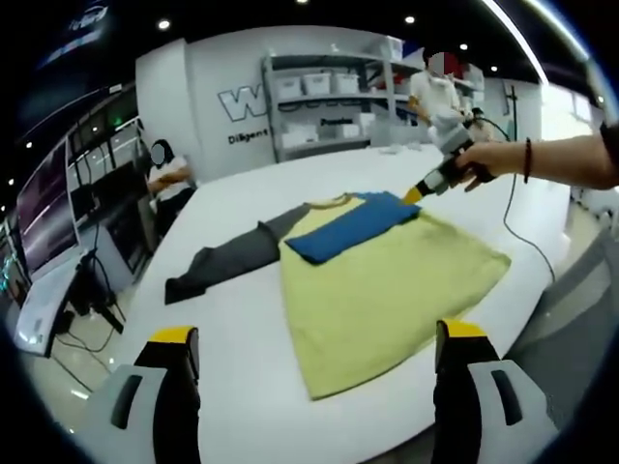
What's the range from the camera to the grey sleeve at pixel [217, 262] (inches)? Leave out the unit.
14.0
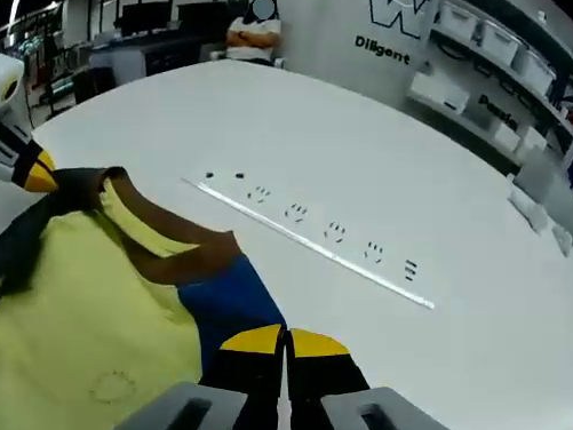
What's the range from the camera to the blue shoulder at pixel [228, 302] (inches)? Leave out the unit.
5.2
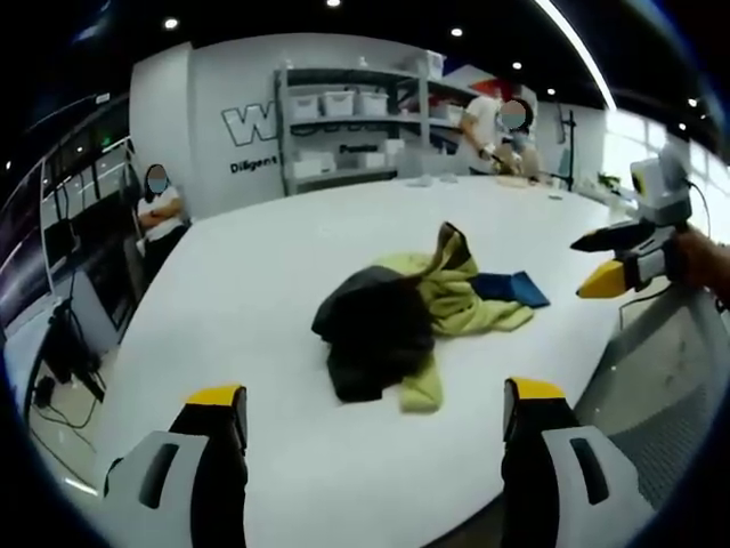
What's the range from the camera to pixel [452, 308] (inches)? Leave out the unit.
10.8
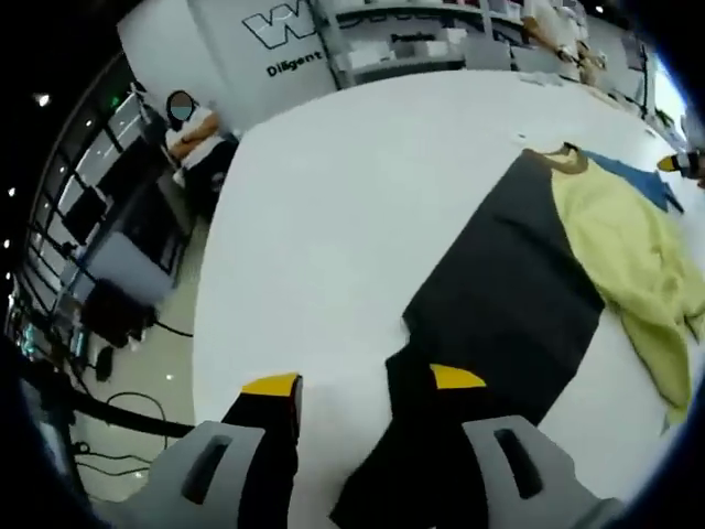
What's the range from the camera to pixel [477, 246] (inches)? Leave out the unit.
6.6
